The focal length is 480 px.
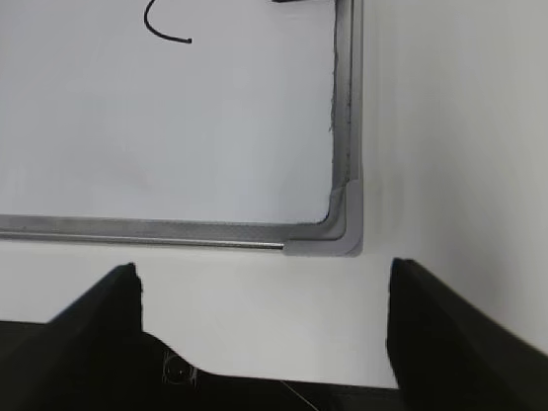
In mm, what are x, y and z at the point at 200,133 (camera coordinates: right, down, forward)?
(-50, -49, 330)

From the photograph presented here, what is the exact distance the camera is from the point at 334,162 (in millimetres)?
307

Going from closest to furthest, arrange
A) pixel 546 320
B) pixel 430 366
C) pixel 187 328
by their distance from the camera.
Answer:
pixel 430 366 < pixel 546 320 < pixel 187 328

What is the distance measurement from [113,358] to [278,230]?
0.688 ft

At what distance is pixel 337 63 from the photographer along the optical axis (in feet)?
1.044

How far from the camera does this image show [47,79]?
1.179ft

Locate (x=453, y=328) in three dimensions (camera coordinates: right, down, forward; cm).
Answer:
(3.2, 2.2, 8.8)

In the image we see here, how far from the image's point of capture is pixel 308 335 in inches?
12.03

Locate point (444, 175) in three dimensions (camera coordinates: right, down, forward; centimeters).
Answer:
(10.8, -1.9, 30.9)

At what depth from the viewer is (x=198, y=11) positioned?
1.138ft

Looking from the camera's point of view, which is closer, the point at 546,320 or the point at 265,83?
the point at 546,320

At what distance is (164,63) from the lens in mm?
345

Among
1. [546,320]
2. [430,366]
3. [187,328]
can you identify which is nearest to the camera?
[430,366]

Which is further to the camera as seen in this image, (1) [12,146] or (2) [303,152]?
(1) [12,146]

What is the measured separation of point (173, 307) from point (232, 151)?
11.1cm

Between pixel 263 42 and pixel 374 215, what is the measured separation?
0.462 ft

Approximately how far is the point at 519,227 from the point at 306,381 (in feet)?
0.522

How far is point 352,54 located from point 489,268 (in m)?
0.159

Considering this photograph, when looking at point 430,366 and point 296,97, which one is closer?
point 430,366

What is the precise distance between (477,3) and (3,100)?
1.137 ft

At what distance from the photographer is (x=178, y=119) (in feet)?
1.100

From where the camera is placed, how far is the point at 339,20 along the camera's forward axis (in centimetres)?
32.3

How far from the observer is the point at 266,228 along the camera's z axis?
308 millimetres
